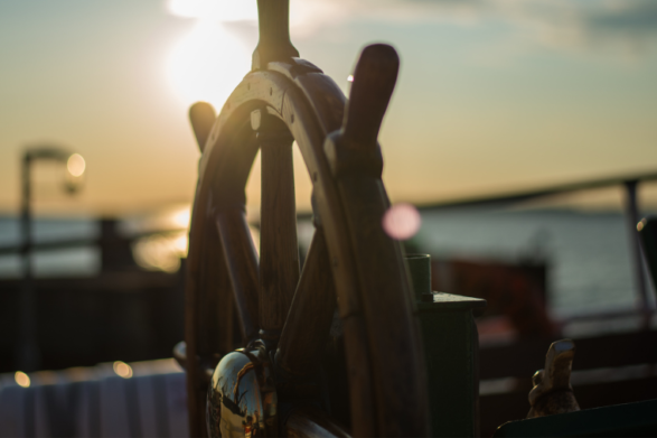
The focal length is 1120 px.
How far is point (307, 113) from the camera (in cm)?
155.1
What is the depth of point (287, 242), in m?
1.72
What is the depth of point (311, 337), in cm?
161.0
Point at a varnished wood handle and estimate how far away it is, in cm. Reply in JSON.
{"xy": [273, 11], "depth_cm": 170.9}
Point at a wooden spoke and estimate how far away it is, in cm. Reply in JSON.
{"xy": [275, 226], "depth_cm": 171.9}
